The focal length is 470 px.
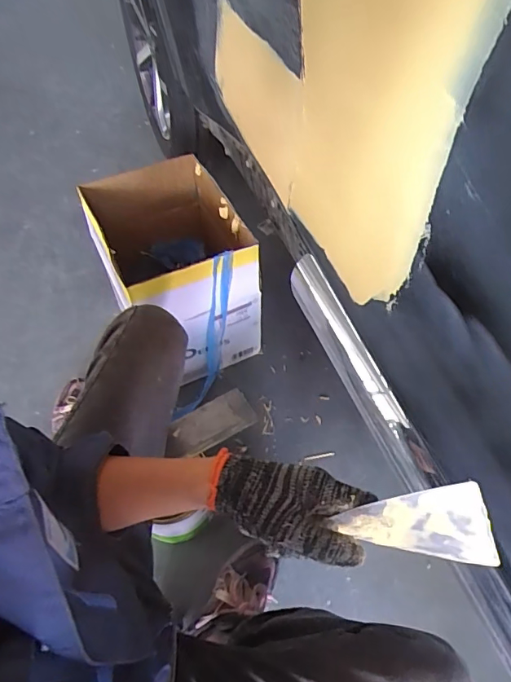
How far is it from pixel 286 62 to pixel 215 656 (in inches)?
27.43

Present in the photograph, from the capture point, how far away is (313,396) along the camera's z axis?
1.10m

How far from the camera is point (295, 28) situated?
49.0cm

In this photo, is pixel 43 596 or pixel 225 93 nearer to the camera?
pixel 43 596

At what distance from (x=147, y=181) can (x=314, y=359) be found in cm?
57.2

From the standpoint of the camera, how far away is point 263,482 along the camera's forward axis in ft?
1.24

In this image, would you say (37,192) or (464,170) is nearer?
(464,170)

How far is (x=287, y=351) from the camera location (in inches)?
46.40

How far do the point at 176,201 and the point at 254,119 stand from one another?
45.9 cm

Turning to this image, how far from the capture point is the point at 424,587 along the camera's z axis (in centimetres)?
86.9

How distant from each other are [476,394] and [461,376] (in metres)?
0.02

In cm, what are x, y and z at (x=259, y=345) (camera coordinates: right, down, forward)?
(1.1, 1.3, 117.4)

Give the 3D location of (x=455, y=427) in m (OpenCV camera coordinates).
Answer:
(0.184, 0.080, 0.423)

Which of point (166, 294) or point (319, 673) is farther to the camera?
point (166, 294)

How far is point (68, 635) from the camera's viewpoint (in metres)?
0.23

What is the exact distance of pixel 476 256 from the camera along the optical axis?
1.090 ft

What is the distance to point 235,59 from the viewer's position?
0.71 meters

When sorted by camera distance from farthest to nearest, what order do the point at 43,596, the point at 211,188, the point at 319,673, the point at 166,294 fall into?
the point at 211,188 > the point at 166,294 > the point at 319,673 > the point at 43,596

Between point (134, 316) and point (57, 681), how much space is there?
1.559 ft

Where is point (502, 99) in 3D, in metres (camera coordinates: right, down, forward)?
(0.140, -0.137, 0.263)

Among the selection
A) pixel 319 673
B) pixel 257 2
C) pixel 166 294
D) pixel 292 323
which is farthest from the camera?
pixel 292 323

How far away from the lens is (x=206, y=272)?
897mm

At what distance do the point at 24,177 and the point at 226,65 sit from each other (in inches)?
47.58
